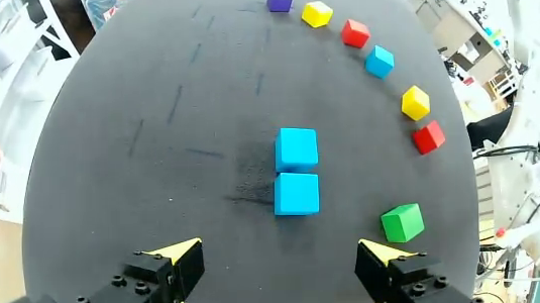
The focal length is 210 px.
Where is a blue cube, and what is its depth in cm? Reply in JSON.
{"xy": [295, 190], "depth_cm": 16.1}
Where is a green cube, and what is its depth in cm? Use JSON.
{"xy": [403, 221], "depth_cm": 16.9}
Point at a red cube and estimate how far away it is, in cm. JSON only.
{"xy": [355, 33], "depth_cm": 24.6}
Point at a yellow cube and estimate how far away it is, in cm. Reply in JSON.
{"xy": [317, 14], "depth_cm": 24.5}
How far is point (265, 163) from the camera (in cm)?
19.3
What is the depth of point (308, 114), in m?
0.217
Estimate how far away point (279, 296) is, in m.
0.159
